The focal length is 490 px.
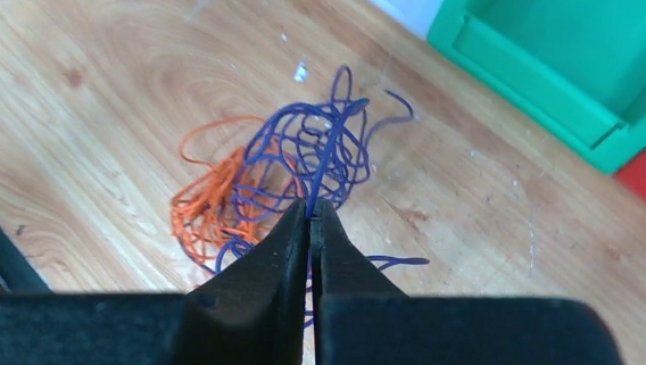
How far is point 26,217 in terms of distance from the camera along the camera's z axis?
357 mm

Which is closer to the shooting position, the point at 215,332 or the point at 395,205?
the point at 215,332

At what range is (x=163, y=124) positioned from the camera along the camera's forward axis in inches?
13.30

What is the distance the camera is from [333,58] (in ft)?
1.028

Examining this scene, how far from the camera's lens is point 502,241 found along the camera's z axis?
28.2 centimetres

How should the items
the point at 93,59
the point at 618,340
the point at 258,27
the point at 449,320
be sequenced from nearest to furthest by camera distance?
the point at 449,320
the point at 618,340
the point at 258,27
the point at 93,59

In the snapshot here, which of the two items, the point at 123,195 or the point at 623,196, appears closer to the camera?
the point at 623,196

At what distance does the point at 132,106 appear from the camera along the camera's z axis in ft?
1.130

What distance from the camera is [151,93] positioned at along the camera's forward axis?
342 mm

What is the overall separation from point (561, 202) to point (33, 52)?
384 millimetres

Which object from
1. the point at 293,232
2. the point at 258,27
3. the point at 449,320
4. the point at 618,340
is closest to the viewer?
the point at 449,320

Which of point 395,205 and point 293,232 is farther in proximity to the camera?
point 395,205

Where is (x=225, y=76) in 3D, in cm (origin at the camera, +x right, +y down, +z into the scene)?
(-6.6, -7.2, 33.0)

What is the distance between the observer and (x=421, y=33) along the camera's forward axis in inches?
10.58

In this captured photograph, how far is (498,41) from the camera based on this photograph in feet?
0.807

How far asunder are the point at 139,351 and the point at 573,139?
0.257 metres

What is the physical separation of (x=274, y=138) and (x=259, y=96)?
0.032m

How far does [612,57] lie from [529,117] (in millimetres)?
69

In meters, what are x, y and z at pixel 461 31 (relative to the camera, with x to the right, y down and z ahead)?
(0.074, -0.081, 0.254)

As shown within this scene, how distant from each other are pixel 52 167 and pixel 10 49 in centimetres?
10.4

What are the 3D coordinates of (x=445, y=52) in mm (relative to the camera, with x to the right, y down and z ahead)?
(69, -73, 268)

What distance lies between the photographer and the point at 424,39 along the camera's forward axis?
27.1cm

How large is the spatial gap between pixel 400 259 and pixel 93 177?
0.220 meters
